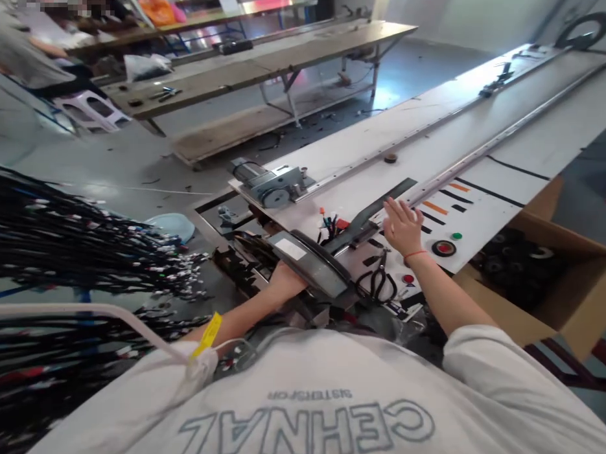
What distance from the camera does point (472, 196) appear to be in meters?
0.61

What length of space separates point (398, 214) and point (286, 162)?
22.69 inches

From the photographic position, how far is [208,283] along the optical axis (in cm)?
159.0

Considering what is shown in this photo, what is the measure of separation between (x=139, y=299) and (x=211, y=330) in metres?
1.88

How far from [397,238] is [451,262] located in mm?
221

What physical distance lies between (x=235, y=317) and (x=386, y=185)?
651mm

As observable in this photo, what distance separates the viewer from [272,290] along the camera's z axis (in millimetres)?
426

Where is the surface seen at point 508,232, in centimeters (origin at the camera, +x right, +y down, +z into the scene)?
(93.7, 3.2, 80.3)

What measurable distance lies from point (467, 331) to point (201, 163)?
2.92 metres

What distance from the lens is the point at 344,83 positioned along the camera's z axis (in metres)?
2.27

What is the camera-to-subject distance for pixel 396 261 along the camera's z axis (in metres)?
0.53

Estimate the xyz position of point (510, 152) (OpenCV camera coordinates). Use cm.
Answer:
(80.6, -38.0, 67.3)

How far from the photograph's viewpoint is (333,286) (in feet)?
1.29

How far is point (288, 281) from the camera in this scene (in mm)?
452

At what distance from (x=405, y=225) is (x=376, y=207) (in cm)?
8.3

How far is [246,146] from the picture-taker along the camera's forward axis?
98.67 inches

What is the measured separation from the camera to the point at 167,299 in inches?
64.06

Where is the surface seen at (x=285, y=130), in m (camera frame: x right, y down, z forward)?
(-0.180, -1.436, 2.358)
